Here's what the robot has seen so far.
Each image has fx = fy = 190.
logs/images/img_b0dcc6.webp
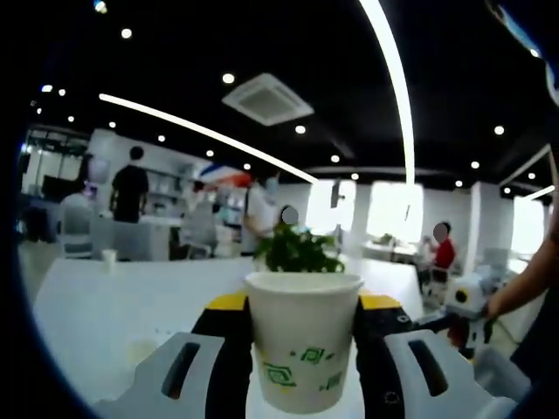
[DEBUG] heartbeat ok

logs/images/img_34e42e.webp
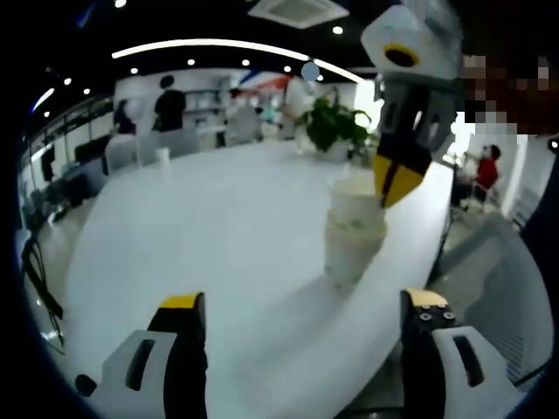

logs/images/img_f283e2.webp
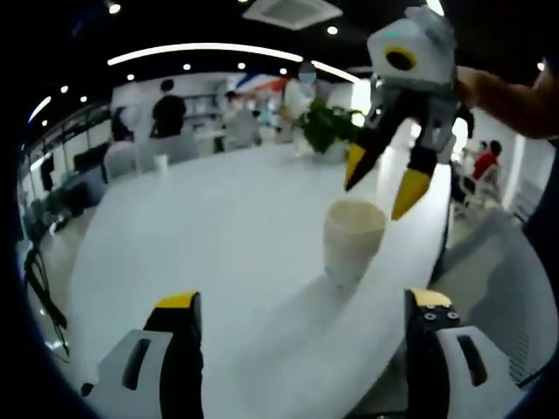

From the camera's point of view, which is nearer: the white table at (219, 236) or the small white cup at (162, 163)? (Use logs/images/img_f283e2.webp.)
the white table
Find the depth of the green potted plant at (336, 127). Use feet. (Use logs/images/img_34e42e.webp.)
~2.4ft
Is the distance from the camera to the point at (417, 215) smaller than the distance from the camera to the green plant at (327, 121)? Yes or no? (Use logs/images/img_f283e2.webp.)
yes
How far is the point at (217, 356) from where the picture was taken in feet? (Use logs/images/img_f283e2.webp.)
~0.5ft
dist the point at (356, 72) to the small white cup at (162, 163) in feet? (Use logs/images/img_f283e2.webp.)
~20.2ft
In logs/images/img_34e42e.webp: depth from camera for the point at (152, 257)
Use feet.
~0.8ft
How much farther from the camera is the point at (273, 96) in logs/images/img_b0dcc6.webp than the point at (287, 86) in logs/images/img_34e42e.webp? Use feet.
1.7ft
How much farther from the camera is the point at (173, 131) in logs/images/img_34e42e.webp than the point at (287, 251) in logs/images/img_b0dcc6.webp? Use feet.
1.0ft
